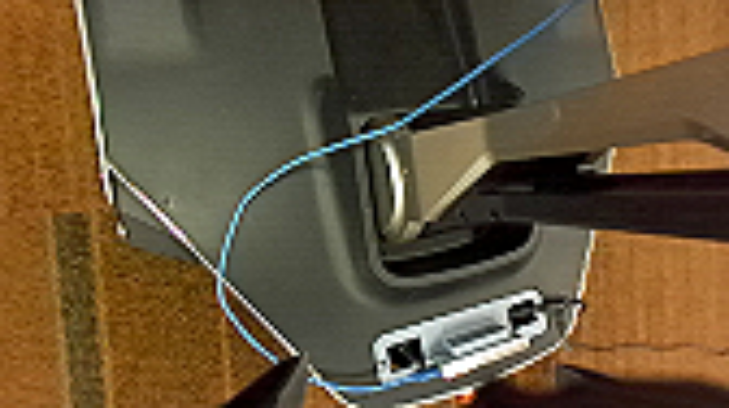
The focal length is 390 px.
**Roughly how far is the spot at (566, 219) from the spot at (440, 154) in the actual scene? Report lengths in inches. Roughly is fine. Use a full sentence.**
The spot at (566, 219) and the spot at (440, 154) sit about 4in from each other.

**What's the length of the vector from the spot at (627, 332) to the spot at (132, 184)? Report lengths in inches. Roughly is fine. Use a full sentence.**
The distance from the spot at (627, 332) to the spot at (132, 184) is 57in.

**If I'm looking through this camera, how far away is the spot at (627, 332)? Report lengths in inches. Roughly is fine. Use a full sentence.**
The spot at (627, 332) lies at roughly 50in from the camera.

